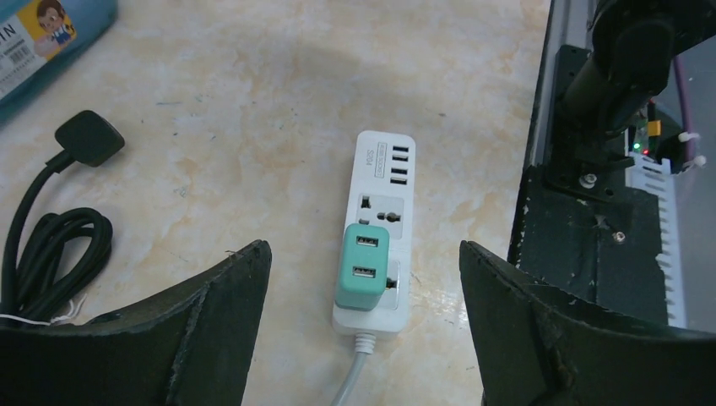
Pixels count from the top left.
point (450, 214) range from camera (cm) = 30.6
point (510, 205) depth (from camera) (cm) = 31.5
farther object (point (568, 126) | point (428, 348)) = point (568, 126)
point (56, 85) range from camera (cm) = 34.3
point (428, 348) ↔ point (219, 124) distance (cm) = 26.0
